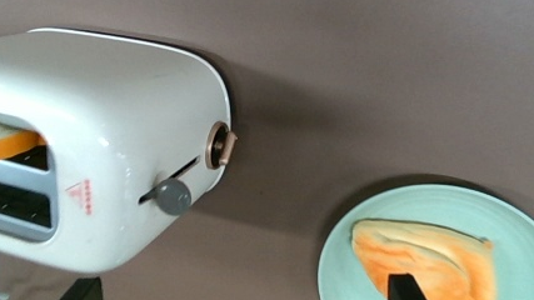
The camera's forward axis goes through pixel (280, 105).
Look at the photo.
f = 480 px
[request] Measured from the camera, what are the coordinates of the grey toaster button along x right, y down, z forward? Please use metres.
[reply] (-0.065, 0.054, 0.290)
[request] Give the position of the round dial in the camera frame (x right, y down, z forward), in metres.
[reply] (-0.051, 0.033, 0.387)
